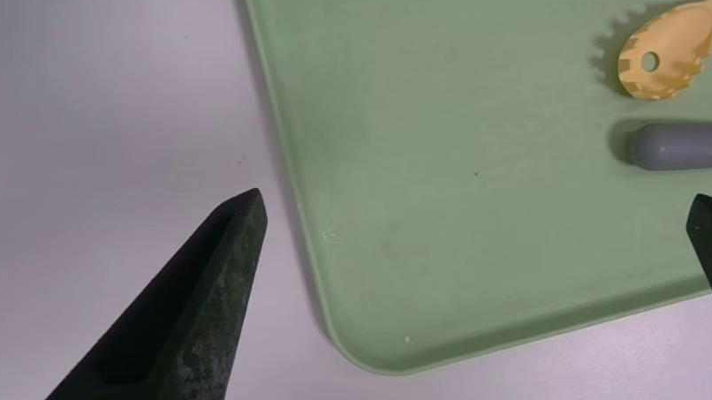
Is there a spoon in view? (Y/N) Y.
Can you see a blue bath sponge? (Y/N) N.
What is the true 3D distance from the spot at pixel (435,164) to the spot at pixel (113,311) (centimeters)? 17.0
Depth reading at the spot at pixel (79,59) (centimeters)? 28.2
